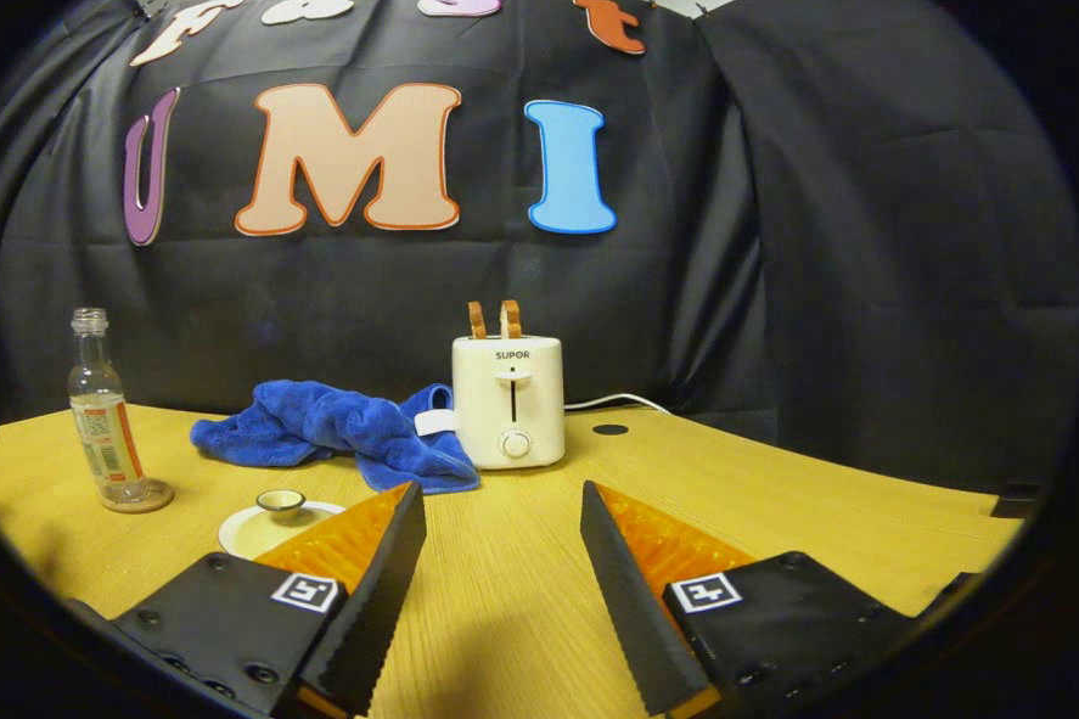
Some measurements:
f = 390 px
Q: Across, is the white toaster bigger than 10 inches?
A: No.
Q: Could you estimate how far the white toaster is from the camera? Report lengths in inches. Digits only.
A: 17.1
